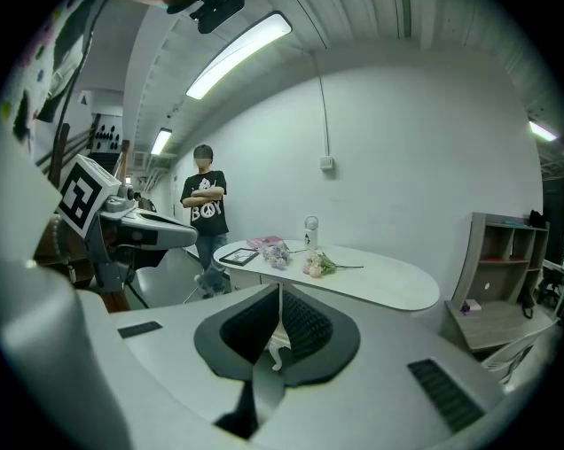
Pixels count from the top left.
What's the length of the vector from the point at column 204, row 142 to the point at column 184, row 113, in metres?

I get 0.661 m.

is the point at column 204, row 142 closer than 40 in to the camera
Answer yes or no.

no

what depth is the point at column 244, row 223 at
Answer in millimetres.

It's 1387 mm away.

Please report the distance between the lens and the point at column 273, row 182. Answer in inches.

44.1 in from the camera.

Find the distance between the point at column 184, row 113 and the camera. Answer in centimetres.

Looks like 153.9 cm.

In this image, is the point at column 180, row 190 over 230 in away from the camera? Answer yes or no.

no

